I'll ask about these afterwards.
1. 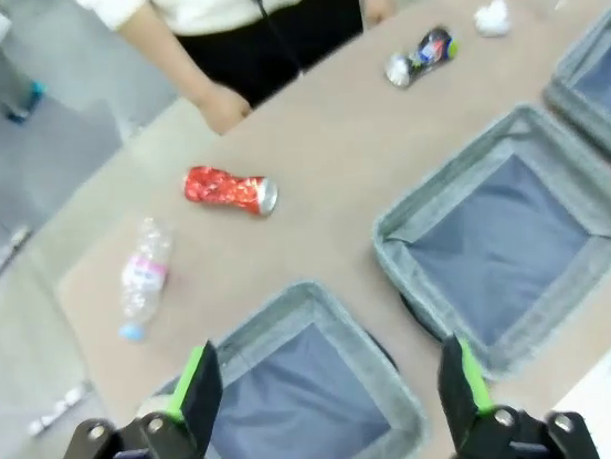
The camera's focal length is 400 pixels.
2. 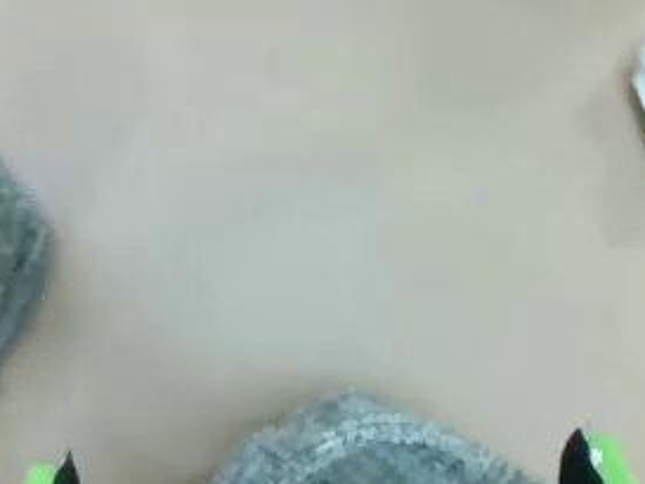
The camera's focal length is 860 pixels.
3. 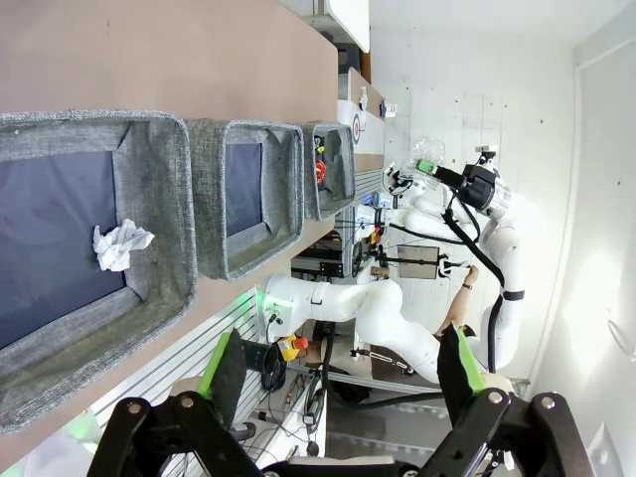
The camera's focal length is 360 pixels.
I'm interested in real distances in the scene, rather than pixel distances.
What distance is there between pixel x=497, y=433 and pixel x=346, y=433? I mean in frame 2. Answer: About 89 millimeters apart.
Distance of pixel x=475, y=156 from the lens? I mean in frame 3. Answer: Maybe 3210 millimeters.
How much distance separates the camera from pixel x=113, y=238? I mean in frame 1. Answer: I'd say 597 millimeters.
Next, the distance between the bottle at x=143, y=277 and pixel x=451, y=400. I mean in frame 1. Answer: It's about 470 millimeters.
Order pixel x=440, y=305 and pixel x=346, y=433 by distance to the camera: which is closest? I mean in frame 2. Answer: Pixel x=346, y=433 is closest.
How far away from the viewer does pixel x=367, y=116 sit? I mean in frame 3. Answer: Maybe 2299 millimeters.
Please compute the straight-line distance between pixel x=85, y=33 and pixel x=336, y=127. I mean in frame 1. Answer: Roughly 1920 millimeters.
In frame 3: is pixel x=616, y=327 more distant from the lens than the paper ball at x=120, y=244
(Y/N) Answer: Y
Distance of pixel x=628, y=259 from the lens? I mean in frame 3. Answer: The depth is 1854 millimeters.
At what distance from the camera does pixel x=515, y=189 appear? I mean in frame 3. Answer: The depth is 3123 millimeters.
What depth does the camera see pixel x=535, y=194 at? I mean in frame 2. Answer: Approximately 269 millimeters.
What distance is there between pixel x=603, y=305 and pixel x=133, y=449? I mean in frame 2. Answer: It's about 152 millimeters.
